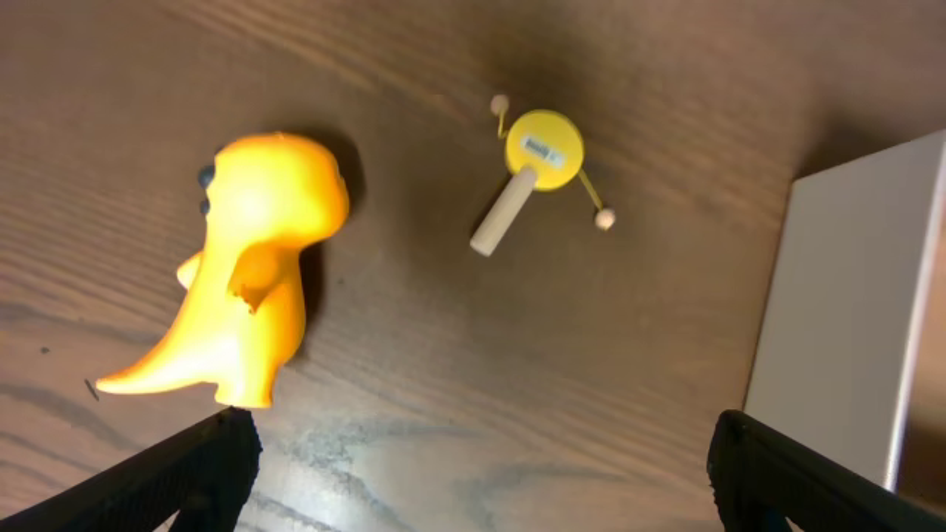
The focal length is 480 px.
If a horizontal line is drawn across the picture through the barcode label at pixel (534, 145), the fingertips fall below it.
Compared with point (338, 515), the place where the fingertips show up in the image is higher.
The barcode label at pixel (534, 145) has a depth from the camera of 11.8 inches.
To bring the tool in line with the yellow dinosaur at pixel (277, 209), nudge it left.
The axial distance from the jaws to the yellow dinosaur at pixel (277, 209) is 5.9 inches.
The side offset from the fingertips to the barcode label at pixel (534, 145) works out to 1.4 inches right.
